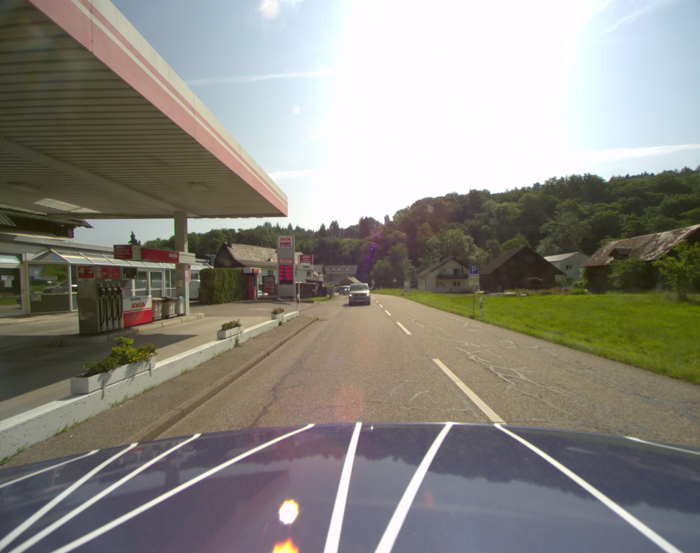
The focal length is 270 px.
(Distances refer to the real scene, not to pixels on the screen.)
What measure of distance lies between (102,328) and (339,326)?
7461 millimetres

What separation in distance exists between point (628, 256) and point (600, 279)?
5.26m

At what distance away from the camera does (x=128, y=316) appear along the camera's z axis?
28.3 ft

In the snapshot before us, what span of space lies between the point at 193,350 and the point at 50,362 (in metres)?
2.73

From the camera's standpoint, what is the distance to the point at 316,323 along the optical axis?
1259 centimetres

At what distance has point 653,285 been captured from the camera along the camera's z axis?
93.2ft

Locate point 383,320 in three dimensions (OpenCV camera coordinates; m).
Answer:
(1.89, 2.46, 14.85)

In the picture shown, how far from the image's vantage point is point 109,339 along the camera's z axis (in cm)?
778

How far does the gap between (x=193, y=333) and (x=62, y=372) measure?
12.5ft

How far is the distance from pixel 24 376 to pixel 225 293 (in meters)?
14.9

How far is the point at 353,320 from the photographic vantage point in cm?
1363

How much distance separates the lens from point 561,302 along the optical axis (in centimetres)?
2115

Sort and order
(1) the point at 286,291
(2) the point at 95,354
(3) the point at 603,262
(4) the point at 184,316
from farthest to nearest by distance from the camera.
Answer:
1. (3) the point at 603,262
2. (1) the point at 286,291
3. (4) the point at 184,316
4. (2) the point at 95,354

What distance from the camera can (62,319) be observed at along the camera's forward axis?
12.5 metres

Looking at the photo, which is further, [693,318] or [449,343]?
[693,318]

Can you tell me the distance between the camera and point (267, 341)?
7915mm

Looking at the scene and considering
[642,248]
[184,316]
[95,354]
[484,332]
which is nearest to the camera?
[95,354]

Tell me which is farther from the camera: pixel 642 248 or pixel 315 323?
pixel 642 248

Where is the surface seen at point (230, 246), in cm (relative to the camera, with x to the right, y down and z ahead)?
(-2058, -510, 4751)

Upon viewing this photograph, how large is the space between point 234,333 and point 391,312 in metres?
14.3

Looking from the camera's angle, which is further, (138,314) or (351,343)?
(138,314)

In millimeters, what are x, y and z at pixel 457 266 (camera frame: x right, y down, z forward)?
(23512, -2053, 57582)

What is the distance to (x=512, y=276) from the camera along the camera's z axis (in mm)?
40777
